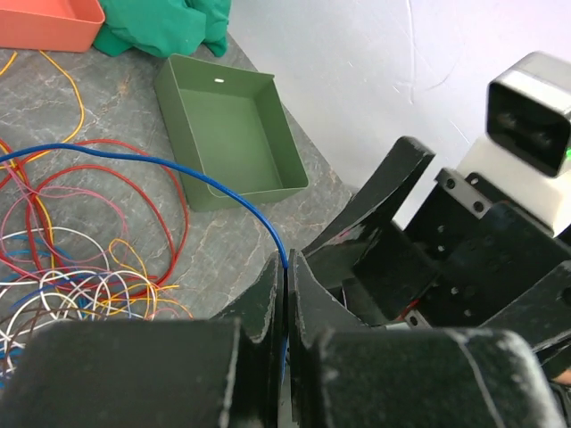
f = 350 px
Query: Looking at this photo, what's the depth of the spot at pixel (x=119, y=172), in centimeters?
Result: Close to 41.4 cm.
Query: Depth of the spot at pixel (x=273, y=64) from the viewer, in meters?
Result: 0.677 m, roughly.
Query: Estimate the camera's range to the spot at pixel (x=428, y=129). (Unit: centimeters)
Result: About 61.8 cm.
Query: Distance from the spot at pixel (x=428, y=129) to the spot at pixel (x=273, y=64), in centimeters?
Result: The distance is about 31.8 cm.
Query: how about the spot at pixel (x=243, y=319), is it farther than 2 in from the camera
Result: Yes.
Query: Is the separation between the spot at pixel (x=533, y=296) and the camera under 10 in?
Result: Yes.
